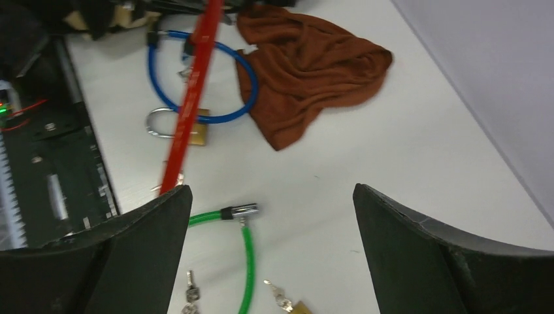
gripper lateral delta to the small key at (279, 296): 0.8 centimetres to the right
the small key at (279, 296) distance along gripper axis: 2.2 centimetres
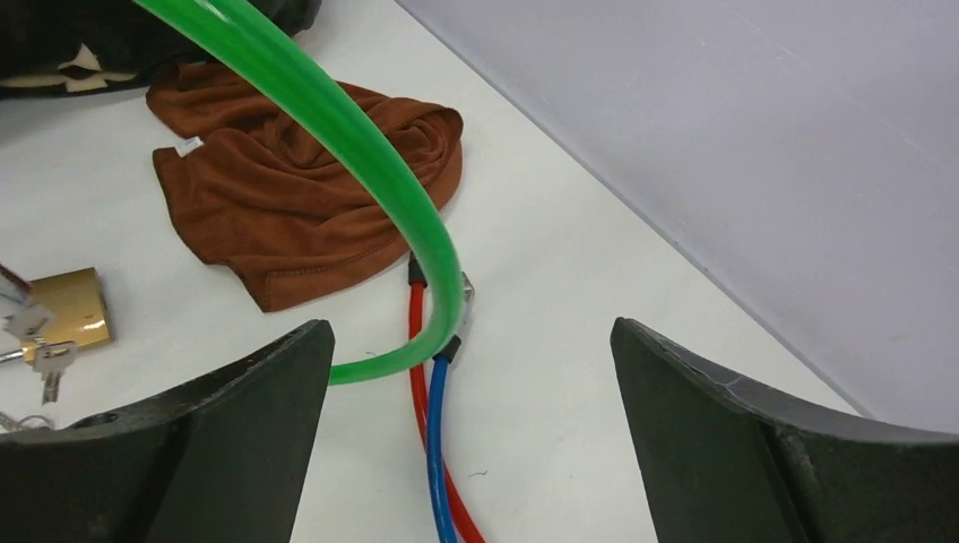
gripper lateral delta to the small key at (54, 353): 29.8 centimetres to the left
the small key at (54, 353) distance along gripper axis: 9.1 centimetres
